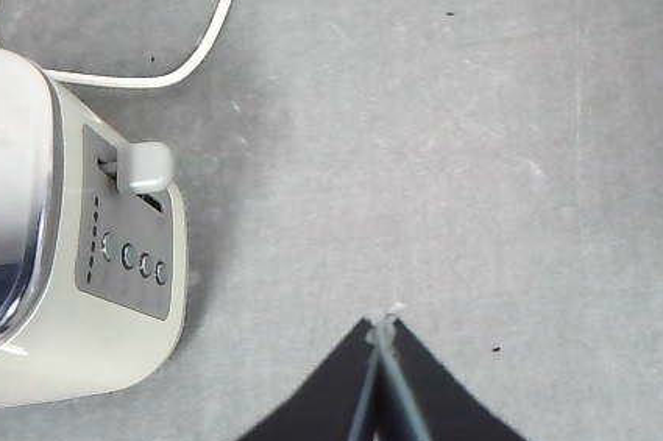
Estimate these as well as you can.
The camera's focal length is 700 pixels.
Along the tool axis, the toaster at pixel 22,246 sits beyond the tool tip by 15.7 cm.
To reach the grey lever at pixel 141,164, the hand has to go left.
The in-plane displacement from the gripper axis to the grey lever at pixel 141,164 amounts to 12.5 cm to the left and 4.0 cm down.
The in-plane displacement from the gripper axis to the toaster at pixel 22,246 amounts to 15.6 cm to the left and 5.6 cm down.
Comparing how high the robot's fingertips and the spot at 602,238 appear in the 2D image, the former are lower.
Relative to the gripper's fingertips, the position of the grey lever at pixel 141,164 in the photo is higher.
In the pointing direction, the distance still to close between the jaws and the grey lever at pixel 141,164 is 22.1 cm.
